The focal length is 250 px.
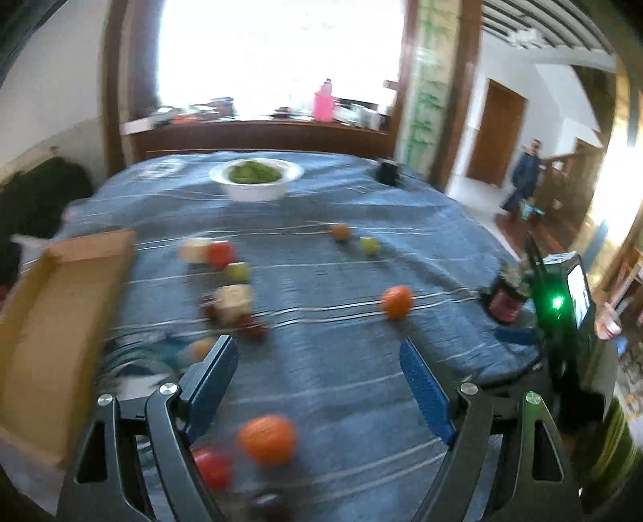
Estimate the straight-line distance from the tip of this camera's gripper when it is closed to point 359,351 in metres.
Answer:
0.09

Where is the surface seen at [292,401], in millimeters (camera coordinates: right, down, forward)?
(-20, 98, 167)

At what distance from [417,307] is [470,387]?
0.20m

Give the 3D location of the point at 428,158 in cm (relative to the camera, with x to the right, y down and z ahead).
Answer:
(46.5, -48.0, 90.3)

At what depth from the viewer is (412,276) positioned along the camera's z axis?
0.29 meters

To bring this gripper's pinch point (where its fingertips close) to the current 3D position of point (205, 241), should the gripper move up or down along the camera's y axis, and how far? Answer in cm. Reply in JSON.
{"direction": "up", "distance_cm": 7.0}

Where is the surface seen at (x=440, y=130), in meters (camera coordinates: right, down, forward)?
(0.497, -0.577, 0.807)

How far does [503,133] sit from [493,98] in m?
0.63

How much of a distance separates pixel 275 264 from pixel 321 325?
0.10m

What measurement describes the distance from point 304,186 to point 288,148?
0.42m

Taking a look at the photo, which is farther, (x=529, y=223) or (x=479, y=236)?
(x=529, y=223)

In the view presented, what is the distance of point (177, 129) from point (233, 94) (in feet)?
0.98

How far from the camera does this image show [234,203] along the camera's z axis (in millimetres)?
373

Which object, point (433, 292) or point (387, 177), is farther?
point (387, 177)

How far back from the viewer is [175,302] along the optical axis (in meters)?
0.23

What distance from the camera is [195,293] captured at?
239 millimetres

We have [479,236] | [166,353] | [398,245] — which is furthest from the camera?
[479,236]

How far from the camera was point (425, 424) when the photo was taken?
0.510 ft

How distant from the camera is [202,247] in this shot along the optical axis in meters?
0.26

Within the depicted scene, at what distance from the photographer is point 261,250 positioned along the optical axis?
30.4cm

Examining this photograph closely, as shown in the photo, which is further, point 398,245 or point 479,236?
point 479,236

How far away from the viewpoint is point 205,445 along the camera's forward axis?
0.426ft

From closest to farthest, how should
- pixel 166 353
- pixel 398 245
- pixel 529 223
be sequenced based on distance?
pixel 166 353 < pixel 398 245 < pixel 529 223

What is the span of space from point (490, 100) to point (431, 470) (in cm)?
455.7

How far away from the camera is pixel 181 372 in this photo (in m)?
0.17

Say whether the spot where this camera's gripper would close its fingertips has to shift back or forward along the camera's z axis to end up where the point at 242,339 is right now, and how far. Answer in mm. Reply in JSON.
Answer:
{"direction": "forward", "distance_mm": 75}

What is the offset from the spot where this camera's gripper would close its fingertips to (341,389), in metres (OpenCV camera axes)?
(0.018, 0.058, 0.049)
